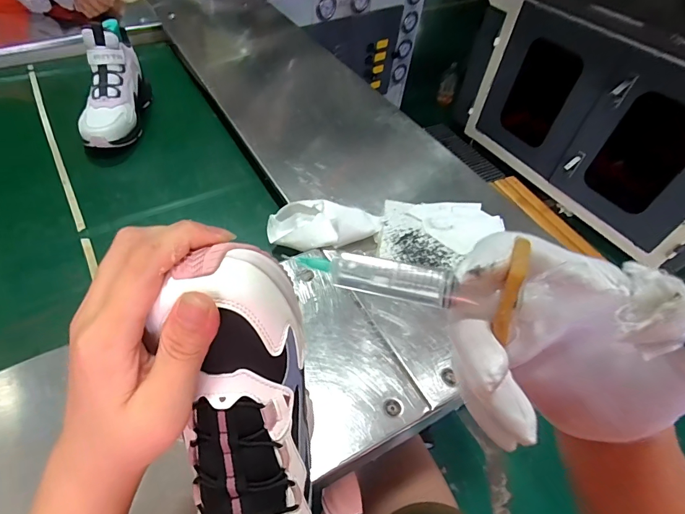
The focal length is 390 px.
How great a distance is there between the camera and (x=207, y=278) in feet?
0.574

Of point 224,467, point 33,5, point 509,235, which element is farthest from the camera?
point 33,5

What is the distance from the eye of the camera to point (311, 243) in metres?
0.510

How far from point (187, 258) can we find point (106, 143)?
0.576 m

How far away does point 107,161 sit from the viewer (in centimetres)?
64.3

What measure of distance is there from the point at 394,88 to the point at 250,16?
94.7 cm

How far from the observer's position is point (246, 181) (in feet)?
2.087

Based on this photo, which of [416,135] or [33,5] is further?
[33,5]

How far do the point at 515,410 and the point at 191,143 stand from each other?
0.693 m

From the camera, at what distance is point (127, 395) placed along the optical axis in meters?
0.167

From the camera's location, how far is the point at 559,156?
1.579 meters

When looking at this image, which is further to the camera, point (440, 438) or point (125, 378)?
point (440, 438)

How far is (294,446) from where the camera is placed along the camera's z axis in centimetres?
22.4

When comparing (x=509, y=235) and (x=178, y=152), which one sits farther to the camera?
(x=178, y=152)

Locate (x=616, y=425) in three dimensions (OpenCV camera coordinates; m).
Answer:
(0.134, 0.083, 0.207)

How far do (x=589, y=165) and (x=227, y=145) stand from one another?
1370 millimetres

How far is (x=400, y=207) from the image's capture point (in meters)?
0.545

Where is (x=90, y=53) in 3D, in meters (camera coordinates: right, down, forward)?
(-0.415, -0.335, 0.616)

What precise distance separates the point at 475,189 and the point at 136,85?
0.607 m

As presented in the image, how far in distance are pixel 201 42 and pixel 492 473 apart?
1.428 m

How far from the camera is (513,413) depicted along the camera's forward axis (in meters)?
0.169

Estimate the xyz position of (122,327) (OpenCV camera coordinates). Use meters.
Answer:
(-0.096, 0.031, 0.164)

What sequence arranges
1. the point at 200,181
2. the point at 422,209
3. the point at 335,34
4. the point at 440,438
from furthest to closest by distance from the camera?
the point at 335,34
the point at 440,438
the point at 200,181
the point at 422,209
